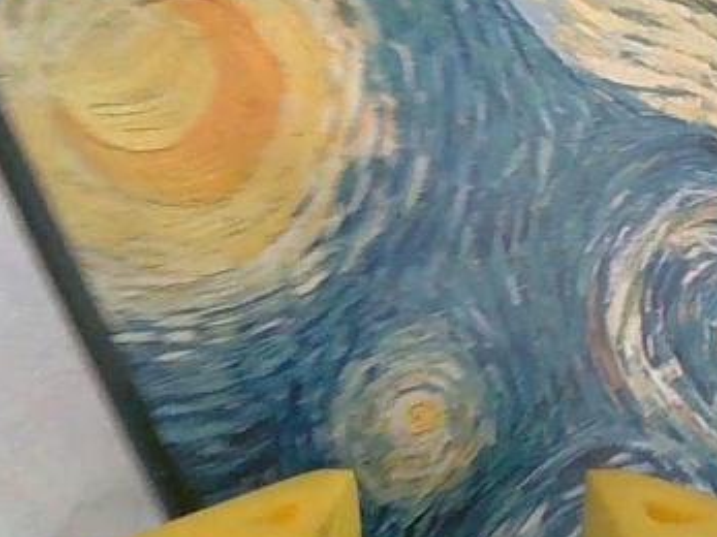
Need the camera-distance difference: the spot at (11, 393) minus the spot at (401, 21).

~3.1 in

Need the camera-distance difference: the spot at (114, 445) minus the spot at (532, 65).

~3.2 in

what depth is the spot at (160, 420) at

~3.9 in

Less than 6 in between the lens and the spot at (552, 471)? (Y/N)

Y

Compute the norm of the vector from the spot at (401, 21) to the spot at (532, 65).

~0.7 in

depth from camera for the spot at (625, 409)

~4.2 in

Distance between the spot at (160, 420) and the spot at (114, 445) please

~3.6 in

